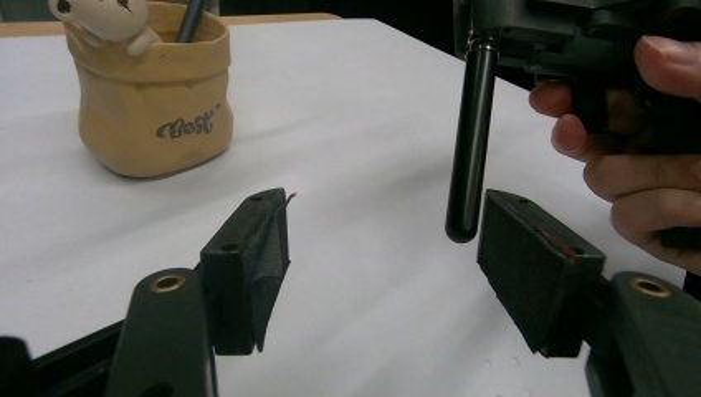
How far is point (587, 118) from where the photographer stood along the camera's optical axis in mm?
165

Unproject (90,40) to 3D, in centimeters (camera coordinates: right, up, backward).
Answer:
(-11.5, 7.0, -15.7)

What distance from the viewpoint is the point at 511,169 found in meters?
0.30

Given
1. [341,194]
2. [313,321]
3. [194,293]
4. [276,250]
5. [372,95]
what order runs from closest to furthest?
[194,293]
[276,250]
[313,321]
[341,194]
[372,95]

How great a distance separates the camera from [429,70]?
17.83 inches

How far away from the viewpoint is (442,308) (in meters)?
0.18

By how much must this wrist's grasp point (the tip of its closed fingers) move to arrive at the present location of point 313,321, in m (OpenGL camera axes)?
(-0.027, -0.048, -0.049)

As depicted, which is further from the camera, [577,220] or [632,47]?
[577,220]

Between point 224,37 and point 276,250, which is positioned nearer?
point 276,250

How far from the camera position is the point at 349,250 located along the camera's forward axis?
0.20 metres

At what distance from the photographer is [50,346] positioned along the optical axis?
5.16 inches

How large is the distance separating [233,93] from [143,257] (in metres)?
0.18

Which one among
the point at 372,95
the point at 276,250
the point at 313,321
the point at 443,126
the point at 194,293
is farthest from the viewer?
the point at 372,95

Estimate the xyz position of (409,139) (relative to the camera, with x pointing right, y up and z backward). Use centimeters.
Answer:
(5.0, 5.1, -30.8)

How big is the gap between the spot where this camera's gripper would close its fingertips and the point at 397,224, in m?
0.11

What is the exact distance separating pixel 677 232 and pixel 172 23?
289 mm

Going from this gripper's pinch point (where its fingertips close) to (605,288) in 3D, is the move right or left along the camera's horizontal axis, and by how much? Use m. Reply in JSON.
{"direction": "right", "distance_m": 0.040}

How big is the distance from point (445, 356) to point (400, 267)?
51 millimetres

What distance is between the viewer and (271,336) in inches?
6.02

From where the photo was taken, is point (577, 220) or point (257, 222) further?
point (577, 220)

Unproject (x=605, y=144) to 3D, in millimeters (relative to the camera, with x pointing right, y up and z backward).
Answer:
(129, 28, -180)

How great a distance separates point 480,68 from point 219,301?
0.12m

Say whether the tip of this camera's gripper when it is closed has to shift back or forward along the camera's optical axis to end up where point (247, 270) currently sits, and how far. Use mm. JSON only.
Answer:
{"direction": "back", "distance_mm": 44}

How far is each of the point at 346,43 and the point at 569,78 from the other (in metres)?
0.35

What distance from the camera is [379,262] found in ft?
0.65

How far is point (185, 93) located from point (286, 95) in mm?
144

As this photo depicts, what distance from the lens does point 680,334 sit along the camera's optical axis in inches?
2.11
